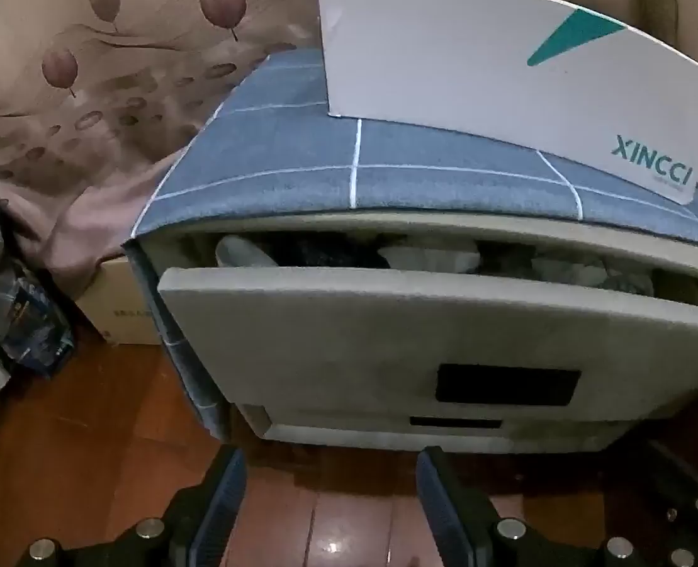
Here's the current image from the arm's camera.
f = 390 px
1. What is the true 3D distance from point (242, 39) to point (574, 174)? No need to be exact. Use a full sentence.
The actual distance between point (242, 39) and point (574, 174) is close to 18 inches.
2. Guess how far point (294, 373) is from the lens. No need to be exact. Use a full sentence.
The range from the camera to point (294, 373) is 10 inches.
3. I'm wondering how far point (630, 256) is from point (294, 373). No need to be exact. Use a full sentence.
The vector from point (294, 373) to point (630, 256) has a length of 9 inches.
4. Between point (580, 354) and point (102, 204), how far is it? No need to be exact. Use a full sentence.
The actual distance between point (102, 204) and point (580, 354) is close to 27 inches.
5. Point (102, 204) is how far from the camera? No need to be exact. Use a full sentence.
Measured from the camera, point (102, 204) is 22 inches away.
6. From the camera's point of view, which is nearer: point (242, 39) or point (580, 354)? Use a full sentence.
The nearer to the camera, of point (242, 39) and point (580, 354), is point (580, 354).
